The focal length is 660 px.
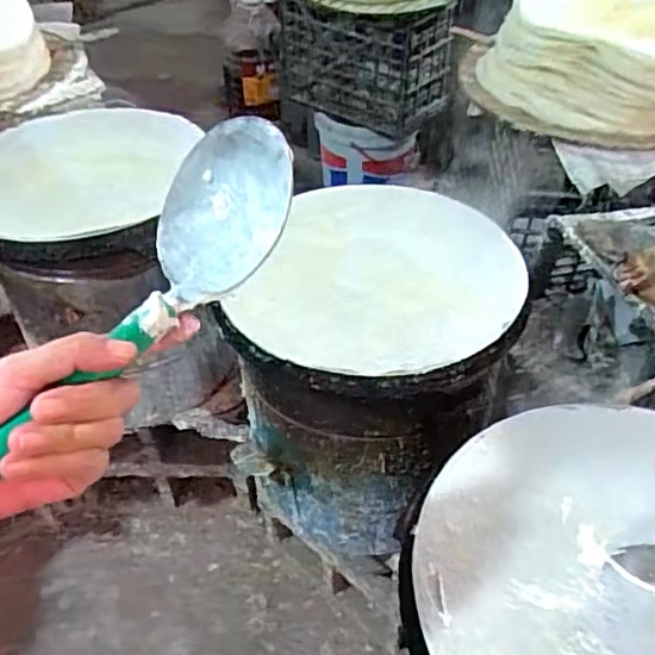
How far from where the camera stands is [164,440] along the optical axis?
139.1 centimetres

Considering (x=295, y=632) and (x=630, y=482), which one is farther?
(x=295, y=632)

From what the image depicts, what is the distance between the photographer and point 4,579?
1.491 m

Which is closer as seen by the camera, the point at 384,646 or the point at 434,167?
the point at 384,646

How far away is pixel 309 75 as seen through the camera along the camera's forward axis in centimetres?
197.8

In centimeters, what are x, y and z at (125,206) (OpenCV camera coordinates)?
(-28.4, -16.9, 96.2)

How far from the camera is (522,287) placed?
2.631 ft

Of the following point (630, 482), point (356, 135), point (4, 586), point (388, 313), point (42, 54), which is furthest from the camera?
point (356, 135)

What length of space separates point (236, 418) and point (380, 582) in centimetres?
41.5

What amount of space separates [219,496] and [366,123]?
1.122 metres

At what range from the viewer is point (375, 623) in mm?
1378

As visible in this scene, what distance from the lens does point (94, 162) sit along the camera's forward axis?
1.075 meters

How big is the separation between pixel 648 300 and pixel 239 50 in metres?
2.107

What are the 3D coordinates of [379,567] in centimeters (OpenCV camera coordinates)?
(9.8, 45.0, 121.6)

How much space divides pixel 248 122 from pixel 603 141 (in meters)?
0.810

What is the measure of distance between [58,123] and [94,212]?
11.28 inches

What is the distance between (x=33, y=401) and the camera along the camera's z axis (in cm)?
34.0

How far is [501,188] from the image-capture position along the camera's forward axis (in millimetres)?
1214

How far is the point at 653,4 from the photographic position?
0.982m

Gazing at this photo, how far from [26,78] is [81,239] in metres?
0.506

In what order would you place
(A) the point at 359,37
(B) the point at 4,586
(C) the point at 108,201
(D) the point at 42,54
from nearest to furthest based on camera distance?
(C) the point at 108,201, (D) the point at 42,54, (B) the point at 4,586, (A) the point at 359,37

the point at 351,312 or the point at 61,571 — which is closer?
the point at 351,312

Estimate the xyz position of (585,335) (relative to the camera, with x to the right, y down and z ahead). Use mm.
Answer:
(389, 12, 984)
